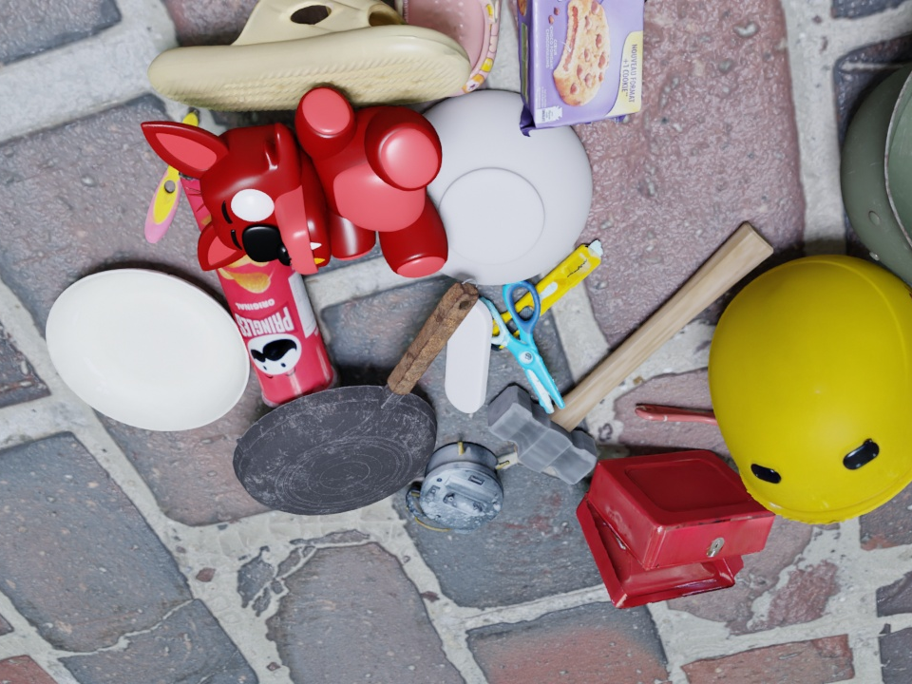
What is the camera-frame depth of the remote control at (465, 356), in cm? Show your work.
Edges: (478, 299), (467, 414)
Physical size across the line of sight ~ 11.2 cm
Size in pixels = sqrt((478 - 467)**2 + (414 - 299)**2) = 116 px
Focal length ~ 870 px
Depth = focal length * physical size / size in pixels = 870 * 11.2 / 116 = 84.0 cm
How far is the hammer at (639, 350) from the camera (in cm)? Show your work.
Edges: (500, 469), (760, 234)
Physical size across the line of sight ~ 33.9 cm
Size in pixels = sqrt((760 - 500)**2 + (469 - 234)**2) = 350 px
Depth = focal length * physical size / size in pixels = 870 * 33.9 / 350 = 84.3 cm
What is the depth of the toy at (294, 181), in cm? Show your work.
Edges: (146, 140), (442, 152)
Physical size across the line of sight ~ 22.1 cm
Size in pixels = sqrt((442 - 146)**2 + (152 - 140)**2) = 296 px
Depth = focal length * physical size / size in pixels = 870 * 22.1 / 296 = 65.0 cm
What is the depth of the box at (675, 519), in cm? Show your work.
Edges: (577, 516), (774, 516)
Physical size across the line of sight ~ 20.1 cm
Size in pixels = 774 - 577 = 197 px
Depth = focal length * physical size / size in pixels = 870 * 20.1 / 197 = 88.8 cm
